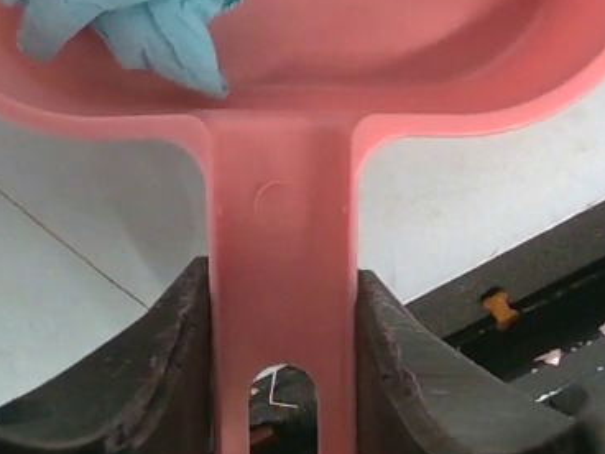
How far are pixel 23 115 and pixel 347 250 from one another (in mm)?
61

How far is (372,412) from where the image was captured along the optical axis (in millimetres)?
116

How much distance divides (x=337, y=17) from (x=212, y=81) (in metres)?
0.031

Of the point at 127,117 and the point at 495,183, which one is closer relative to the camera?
the point at 127,117

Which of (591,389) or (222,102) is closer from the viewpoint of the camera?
(222,102)

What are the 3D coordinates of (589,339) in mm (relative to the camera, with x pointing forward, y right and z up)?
(171, 69, -27)

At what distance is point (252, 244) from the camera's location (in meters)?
0.125

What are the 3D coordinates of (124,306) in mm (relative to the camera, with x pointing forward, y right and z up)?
(163, -41, -18)

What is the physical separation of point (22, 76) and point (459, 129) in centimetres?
8.0

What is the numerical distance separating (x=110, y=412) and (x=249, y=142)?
57 mm

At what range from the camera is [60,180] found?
15.5 centimetres

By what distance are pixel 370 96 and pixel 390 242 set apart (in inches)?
1.51

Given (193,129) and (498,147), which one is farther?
(498,147)

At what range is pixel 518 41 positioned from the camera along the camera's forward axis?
0.145 metres

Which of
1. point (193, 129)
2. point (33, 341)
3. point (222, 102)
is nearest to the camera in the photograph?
point (193, 129)

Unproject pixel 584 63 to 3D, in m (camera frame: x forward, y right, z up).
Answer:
(0.124, 0.050, 0.029)

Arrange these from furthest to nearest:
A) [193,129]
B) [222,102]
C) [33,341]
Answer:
1. [33,341]
2. [222,102]
3. [193,129]

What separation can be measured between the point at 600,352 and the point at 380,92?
8.5 centimetres

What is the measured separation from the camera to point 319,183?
12.3 centimetres

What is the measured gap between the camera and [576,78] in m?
0.123

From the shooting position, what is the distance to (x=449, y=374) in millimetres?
92

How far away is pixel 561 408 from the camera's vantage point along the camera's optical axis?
0.174m

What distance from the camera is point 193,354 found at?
0.115 metres
